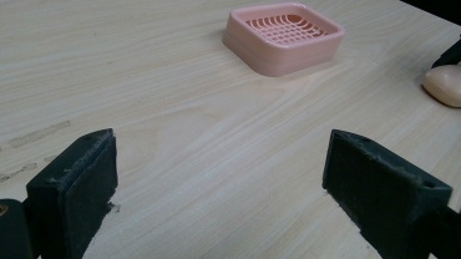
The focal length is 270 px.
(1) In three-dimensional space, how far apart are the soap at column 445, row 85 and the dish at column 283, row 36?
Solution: approx 17.8 centimetres
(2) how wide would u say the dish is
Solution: Maybe 12.8 centimetres.
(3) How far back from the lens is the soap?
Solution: About 28.7 centimetres from the camera.
